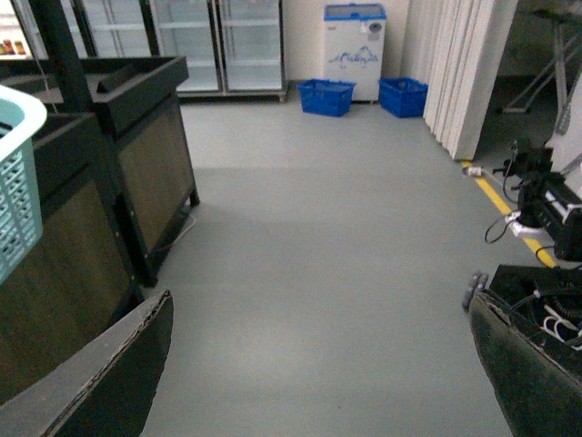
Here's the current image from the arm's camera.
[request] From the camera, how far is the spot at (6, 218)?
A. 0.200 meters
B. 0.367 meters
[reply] B
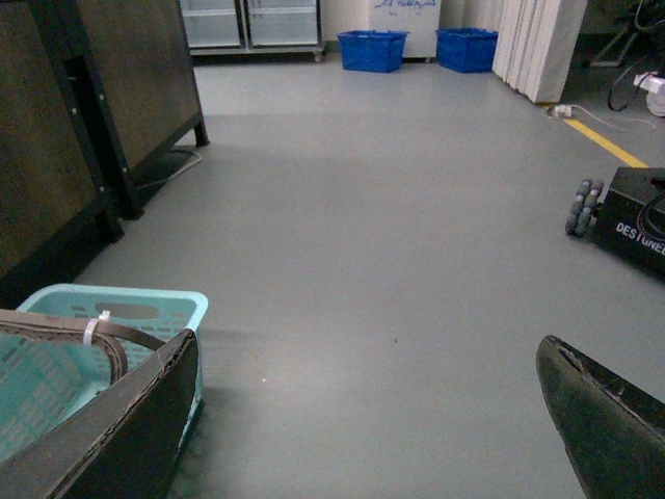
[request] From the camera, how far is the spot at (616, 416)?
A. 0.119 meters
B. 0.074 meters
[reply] B
